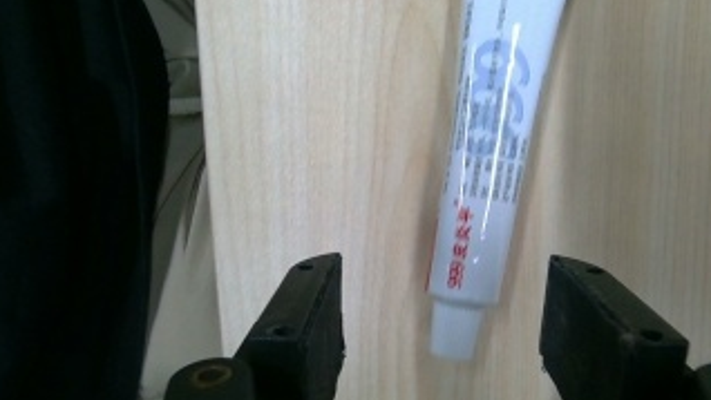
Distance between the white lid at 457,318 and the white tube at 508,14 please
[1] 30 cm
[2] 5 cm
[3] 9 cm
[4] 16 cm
3
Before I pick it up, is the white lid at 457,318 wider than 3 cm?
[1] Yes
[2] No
2
